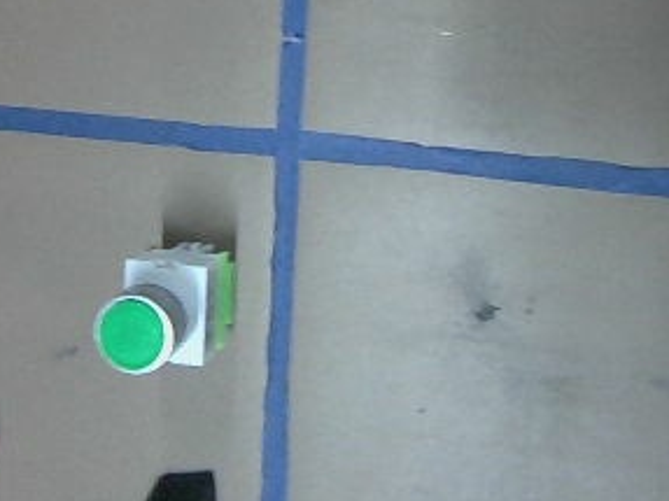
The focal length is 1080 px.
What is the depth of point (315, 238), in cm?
41.2
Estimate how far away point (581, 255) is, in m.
0.402
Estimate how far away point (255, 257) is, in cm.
41.6
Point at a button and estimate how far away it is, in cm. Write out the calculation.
Pixel: (162, 318)
Endpoints: (106, 306), (162, 362)
Span in pixels = √((162 − 106)² + (362 − 306)²) = 79 px
Actual span ≈ 2.7 cm
Distance from the camera = focal length × actual span / span in pixels = 1080 × 2.7 / 79 = 36.9 cm
